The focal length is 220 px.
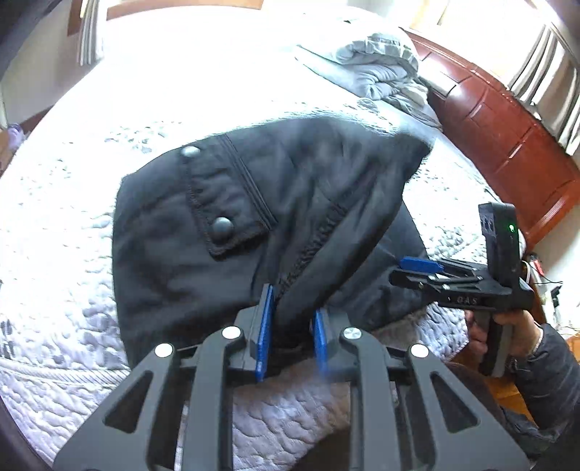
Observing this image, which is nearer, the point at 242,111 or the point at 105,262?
the point at 105,262

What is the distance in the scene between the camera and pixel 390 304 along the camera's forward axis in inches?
8.37

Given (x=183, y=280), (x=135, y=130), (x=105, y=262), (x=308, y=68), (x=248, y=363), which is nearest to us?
(x=248, y=363)

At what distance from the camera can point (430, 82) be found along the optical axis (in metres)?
0.991

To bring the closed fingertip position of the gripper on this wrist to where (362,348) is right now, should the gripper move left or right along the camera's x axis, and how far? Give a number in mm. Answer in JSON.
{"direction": "right", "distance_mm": 25}

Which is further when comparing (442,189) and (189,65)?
(189,65)

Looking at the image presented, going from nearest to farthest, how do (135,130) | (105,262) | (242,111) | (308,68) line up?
1. (105,262)
2. (135,130)
3. (242,111)
4. (308,68)

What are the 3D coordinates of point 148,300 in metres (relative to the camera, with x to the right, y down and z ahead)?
(-0.105, 0.045, 0.134)

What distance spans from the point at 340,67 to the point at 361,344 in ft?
3.682

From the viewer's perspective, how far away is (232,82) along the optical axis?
62.5 centimetres

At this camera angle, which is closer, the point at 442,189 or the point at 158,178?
the point at 158,178

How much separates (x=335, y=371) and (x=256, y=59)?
1.287m

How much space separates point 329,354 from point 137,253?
15.7cm

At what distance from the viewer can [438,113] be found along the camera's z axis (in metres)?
1.014

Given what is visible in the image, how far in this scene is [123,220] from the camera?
154 millimetres

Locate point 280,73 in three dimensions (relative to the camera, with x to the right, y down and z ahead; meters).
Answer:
(-0.051, -0.734, 0.793)

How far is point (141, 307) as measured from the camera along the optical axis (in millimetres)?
131

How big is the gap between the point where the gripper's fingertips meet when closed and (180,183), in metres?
0.129

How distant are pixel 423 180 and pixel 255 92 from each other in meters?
0.577

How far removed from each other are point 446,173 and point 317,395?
0.784 metres

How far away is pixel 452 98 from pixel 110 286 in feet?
5.581

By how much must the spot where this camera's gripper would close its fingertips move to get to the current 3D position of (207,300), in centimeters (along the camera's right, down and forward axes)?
(-5.5, 0.6, 0.5)

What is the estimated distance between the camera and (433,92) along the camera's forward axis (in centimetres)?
99.1

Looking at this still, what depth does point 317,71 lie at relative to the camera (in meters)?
0.890

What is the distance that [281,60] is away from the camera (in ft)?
3.093

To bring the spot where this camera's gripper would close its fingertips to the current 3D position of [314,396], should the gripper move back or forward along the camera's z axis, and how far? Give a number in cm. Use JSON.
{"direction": "forward", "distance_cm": 5.8}

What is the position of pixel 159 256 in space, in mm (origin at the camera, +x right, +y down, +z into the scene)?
(-100, 13, 147)
